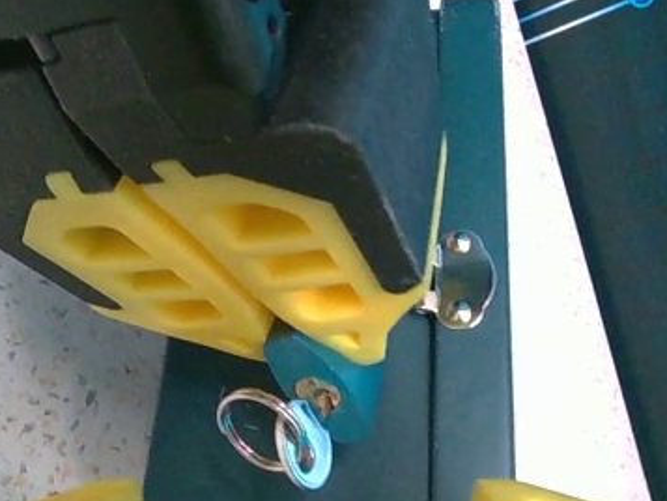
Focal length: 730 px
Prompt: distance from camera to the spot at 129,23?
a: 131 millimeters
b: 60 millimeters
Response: b

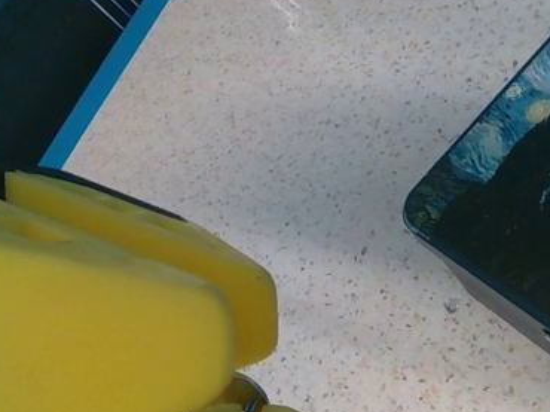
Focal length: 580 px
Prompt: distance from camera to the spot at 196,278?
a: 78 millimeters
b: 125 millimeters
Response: a

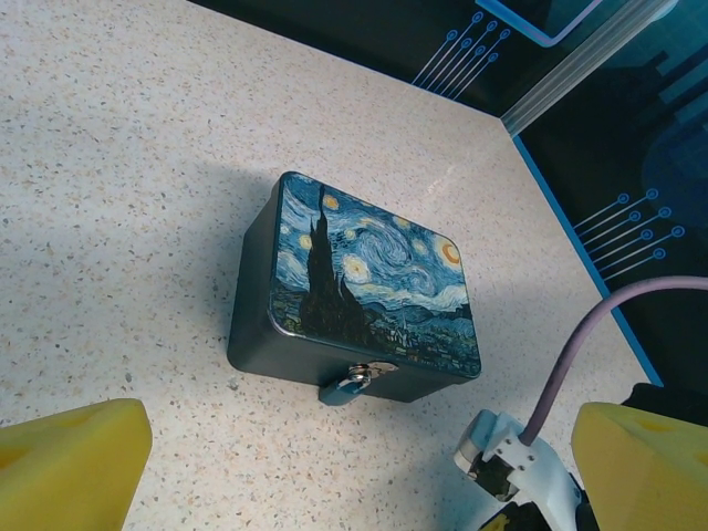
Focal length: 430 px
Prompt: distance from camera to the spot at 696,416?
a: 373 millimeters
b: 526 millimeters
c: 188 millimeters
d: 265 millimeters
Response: c

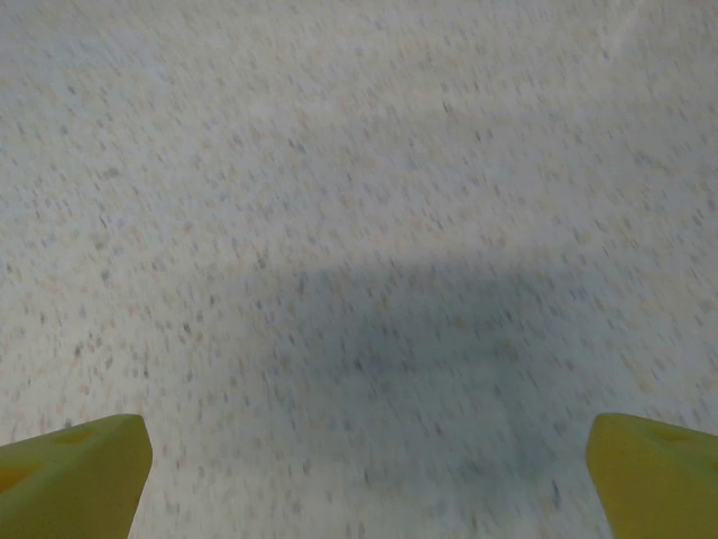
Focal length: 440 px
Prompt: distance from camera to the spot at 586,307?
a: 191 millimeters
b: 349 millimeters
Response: a

